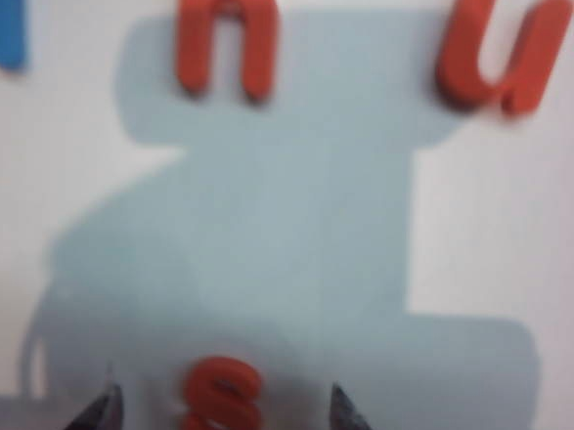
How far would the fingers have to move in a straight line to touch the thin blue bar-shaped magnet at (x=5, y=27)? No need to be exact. 10 centimetres
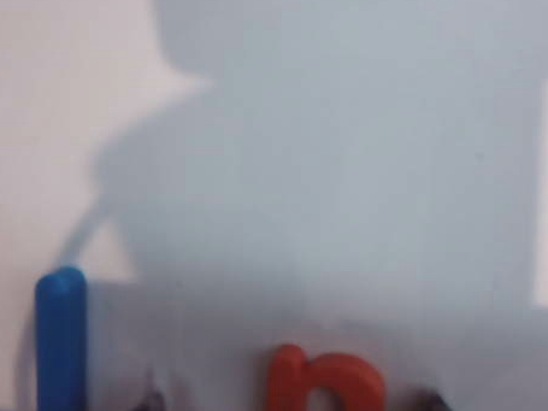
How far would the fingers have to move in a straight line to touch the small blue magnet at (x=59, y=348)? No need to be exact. 5 centimetres
